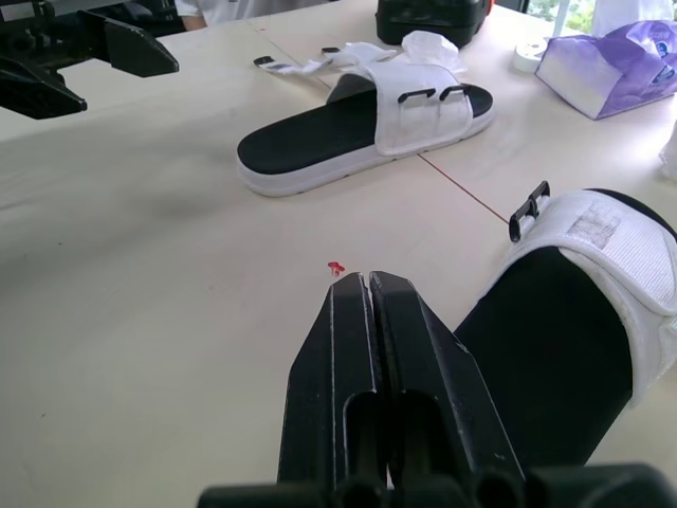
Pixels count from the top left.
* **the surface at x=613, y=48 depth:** 37.2 cm
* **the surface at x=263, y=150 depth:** 32.9 cm
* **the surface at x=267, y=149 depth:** 32.9 cm
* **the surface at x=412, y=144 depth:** 34.5 cm
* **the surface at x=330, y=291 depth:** 8.4 cm
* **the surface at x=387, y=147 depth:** 33.7 cm
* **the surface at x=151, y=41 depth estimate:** 24.6 cm
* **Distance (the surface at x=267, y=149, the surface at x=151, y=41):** 11.0 cm
